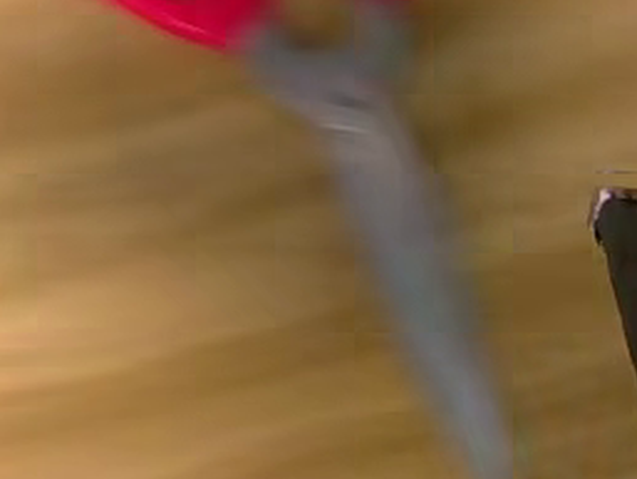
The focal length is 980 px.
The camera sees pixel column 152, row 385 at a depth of 0.15 m.
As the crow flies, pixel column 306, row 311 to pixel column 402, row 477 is 0.03 m.
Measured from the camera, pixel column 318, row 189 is 0.16 m away.
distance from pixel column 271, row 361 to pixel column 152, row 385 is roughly 0.02 m
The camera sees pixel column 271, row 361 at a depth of 0.16 m.
